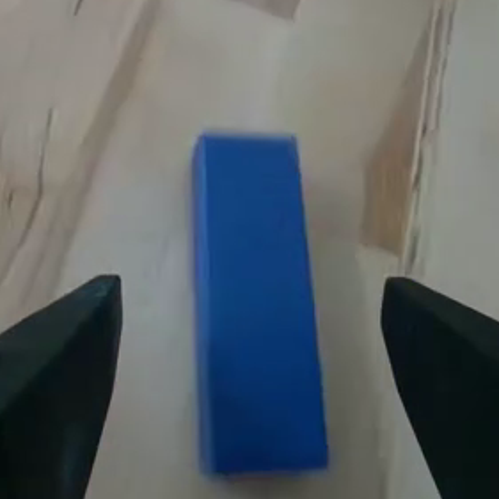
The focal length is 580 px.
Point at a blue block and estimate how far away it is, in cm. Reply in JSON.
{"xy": [263, 437], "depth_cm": 11.8}
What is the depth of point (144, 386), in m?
0.131
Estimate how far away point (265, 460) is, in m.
0.116
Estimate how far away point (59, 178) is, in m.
0.147
